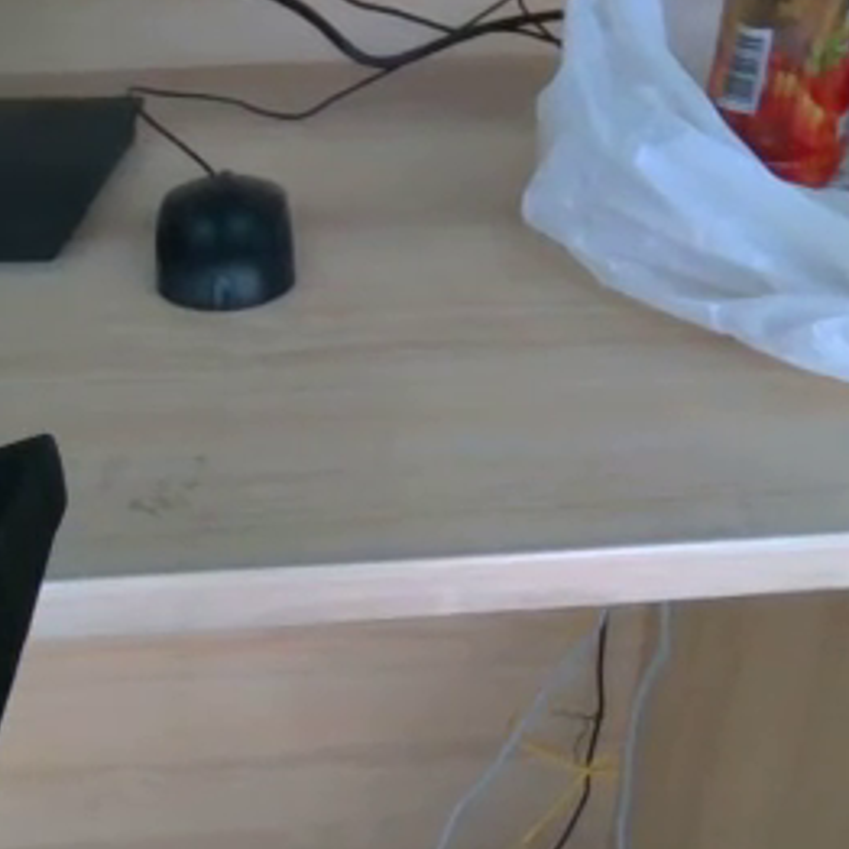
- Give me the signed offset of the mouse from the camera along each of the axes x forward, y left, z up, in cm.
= 37.0, 6.2, 10.0
